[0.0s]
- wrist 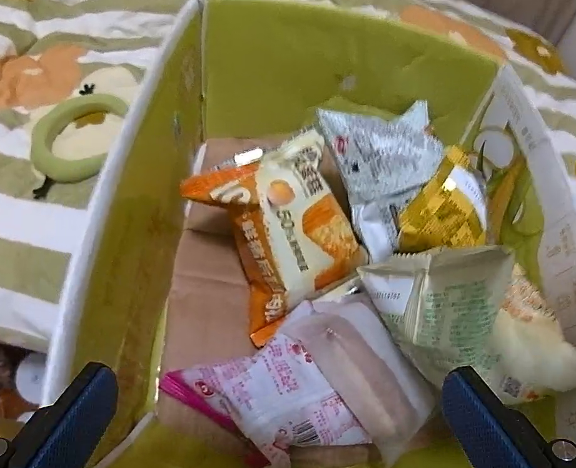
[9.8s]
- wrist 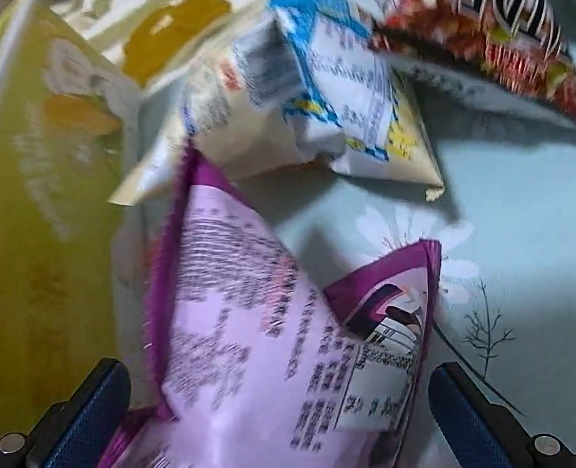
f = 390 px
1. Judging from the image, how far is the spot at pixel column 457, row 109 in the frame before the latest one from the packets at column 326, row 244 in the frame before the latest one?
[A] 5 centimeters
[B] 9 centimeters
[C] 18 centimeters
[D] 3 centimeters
[C] 18 centimeters
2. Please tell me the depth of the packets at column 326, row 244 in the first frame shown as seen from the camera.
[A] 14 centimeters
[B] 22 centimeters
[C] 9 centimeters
[B] 22 centimeters
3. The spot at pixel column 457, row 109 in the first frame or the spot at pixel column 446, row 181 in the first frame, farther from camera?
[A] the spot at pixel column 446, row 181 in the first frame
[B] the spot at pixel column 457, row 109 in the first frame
[B] the spot at pixel column 457, row 109 in the first frame
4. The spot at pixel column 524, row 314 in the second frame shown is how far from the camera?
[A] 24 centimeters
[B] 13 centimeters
[B] 13 centimeters
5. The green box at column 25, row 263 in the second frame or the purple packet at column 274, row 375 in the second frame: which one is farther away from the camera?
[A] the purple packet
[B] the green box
[B] the green box
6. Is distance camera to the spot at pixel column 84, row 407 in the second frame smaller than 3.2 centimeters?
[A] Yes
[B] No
[B] No
